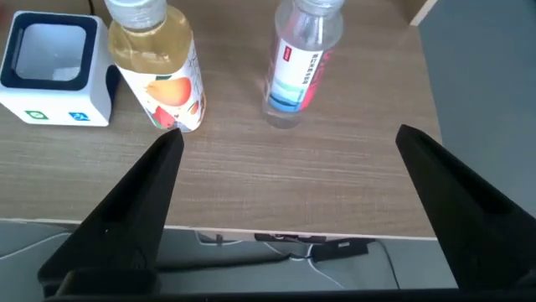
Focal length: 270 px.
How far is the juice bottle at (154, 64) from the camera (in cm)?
22.1
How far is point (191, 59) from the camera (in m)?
0.24
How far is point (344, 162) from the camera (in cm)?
34.1
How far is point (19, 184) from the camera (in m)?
0.30
